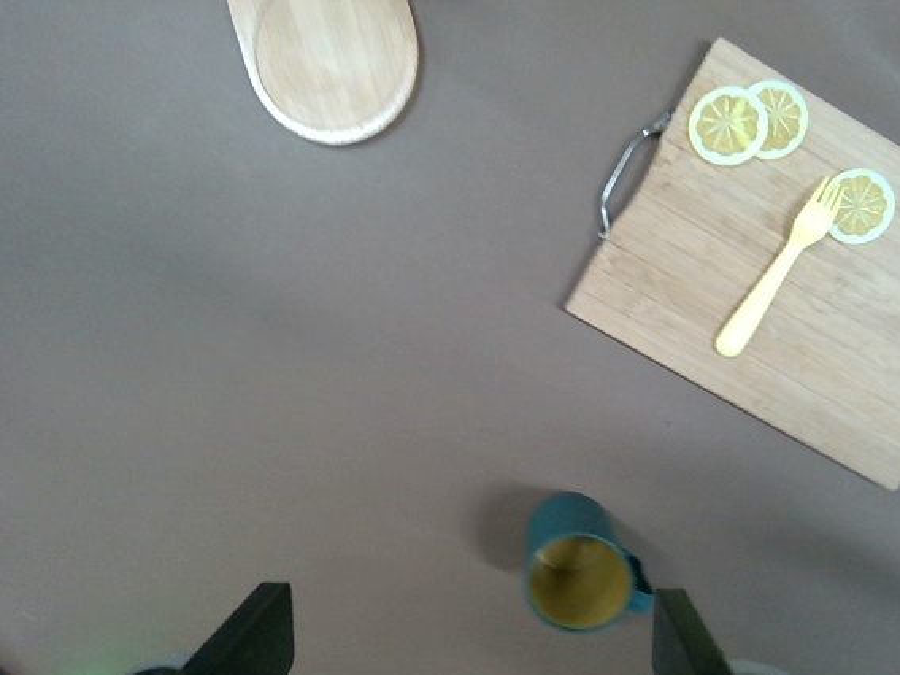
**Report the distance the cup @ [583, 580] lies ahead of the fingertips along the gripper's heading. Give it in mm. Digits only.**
351

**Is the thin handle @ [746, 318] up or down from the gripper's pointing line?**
up

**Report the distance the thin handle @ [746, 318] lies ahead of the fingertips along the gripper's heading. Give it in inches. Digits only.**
13.5

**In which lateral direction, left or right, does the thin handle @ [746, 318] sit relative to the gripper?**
right

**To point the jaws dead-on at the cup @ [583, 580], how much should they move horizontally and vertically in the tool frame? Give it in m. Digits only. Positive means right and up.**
(+0.070, -0.134)

